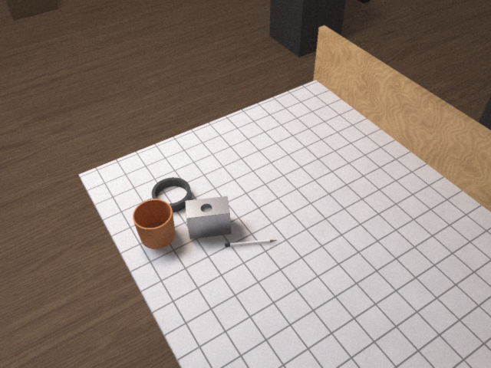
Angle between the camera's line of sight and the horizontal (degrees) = 47 degrees
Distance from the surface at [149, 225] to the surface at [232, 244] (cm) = 20 cm
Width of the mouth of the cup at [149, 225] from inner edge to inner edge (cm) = 8 cm
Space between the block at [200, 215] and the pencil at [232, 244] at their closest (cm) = 3 cm
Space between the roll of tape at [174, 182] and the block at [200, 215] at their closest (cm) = 4 cm
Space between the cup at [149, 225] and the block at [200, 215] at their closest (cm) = 3 cm
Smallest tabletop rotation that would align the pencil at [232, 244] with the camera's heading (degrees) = 85 degrees
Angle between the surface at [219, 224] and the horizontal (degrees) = 90 degrees
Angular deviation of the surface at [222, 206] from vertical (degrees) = 90 degrees
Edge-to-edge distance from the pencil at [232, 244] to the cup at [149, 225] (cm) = 11 cm
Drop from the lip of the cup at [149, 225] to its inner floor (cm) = 7 cm
